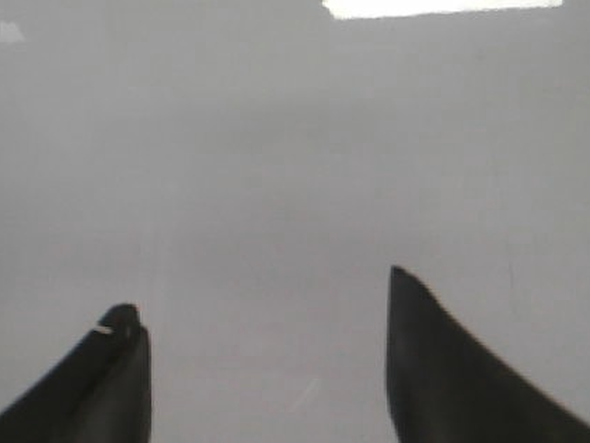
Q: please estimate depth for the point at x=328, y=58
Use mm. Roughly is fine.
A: 360
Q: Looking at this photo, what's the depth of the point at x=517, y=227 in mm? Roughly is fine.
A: 370
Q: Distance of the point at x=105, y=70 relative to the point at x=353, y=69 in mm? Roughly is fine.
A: 139
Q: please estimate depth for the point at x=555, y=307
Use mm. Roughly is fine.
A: 379
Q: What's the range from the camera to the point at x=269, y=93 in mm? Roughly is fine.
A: 368
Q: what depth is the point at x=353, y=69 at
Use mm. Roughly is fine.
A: 359
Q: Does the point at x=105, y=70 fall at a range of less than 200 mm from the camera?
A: No.
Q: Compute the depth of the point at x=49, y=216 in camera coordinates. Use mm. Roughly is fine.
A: 404
